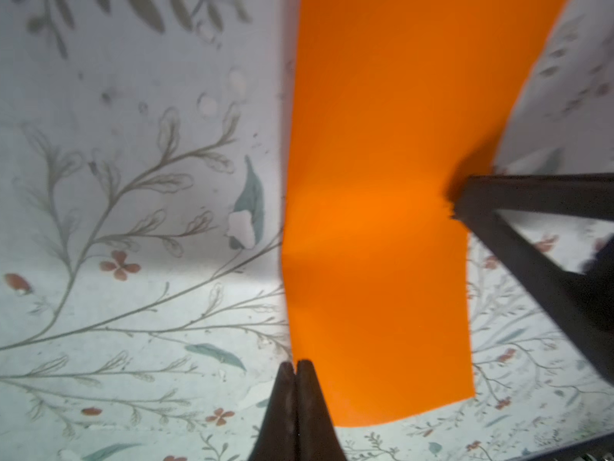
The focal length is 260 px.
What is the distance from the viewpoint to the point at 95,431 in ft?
0.412

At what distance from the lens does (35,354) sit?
0.100 metres

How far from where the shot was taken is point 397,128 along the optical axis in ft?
0.329

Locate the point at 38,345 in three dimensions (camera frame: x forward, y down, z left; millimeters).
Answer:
(98, 43, 107)

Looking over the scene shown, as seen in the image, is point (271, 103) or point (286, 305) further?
point (286, 305)

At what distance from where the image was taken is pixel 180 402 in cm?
13.3

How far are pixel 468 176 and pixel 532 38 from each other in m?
0.051

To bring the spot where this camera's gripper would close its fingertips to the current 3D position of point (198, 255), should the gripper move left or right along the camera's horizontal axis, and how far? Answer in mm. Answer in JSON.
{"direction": "left", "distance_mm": 39}

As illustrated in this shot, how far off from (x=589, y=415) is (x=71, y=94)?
544 mm

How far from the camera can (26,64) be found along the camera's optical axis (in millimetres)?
65

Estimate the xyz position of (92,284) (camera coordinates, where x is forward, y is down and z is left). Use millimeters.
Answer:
(94, 19, 81)

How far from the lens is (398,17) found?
0.085 meters

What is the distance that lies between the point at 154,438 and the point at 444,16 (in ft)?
0.734

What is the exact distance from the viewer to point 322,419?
67mm

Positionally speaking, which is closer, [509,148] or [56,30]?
[56,30]

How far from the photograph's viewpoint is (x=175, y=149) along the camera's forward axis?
8.3 centimetres

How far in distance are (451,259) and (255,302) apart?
0.101m

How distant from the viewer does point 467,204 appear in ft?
0.370

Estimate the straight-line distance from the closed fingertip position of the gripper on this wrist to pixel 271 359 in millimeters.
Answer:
48

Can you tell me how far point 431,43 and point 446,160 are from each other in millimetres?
42

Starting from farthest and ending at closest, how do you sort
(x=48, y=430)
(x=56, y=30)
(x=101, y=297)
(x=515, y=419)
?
(x=515, y=419) → (x=48, y=430) → (x=101, y=297) → (x=56, y=30)

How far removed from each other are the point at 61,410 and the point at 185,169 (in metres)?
0.124

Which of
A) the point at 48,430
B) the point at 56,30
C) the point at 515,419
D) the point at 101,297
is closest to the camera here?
the point at 56,30

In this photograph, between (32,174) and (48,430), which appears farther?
(48,430)

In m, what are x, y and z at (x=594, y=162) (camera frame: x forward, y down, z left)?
(0.140, -0.033, -0.150)

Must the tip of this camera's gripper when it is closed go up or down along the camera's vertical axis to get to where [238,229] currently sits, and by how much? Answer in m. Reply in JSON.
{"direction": "up", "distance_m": 0.050}

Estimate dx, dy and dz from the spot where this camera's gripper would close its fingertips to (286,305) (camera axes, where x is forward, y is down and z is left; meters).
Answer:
(0.030, -0.017, 0.006)
